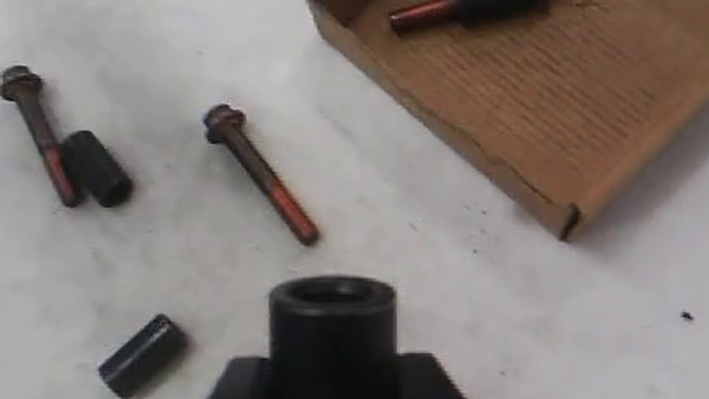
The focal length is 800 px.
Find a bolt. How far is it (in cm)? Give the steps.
Location: (222, 121)
Edges: (211, 110), (318, 229)
Size in pixels = √((318 - 211)² + (229 - 110)²) = 160 px
Physical size ≈ 7.3 cm
Depth = focal length · physical size / size in pixels = 800 · 7.3 / 160 = 36.5 cm
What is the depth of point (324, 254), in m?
0.35
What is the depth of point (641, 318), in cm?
31.8
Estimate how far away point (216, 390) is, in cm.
10.4
